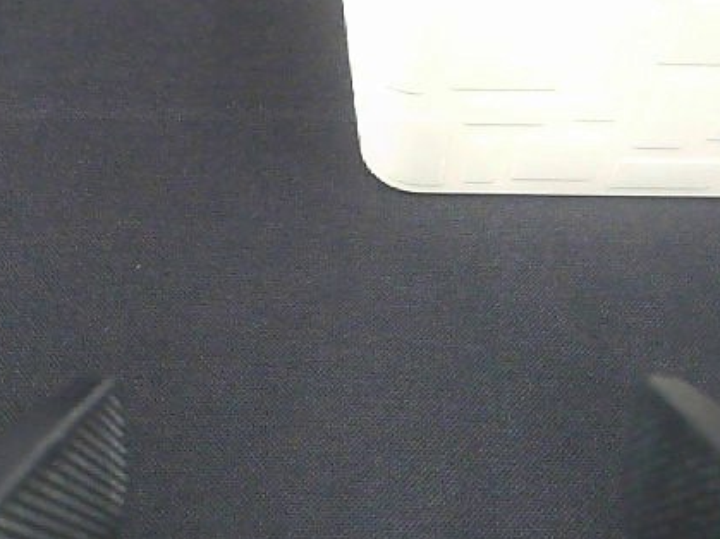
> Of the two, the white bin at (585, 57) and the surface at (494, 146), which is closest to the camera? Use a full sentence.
In the comparison between the white bin at (585, 57) and the surface at (494, 146), the closer to the camera is the white bin at (585, 57).
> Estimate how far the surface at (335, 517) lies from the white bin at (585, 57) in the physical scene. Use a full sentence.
Between the white bin at (585, 57) and the surface at (335, 517), the distance is 20.0 cm.
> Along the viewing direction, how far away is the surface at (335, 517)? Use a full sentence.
The surface at (335, 517) appears at a camera distance of 32.9 cm.
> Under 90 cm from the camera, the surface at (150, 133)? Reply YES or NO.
YES
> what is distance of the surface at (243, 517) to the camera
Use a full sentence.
The range from the camera to the surface at (243, 517) is 33.0 cm.
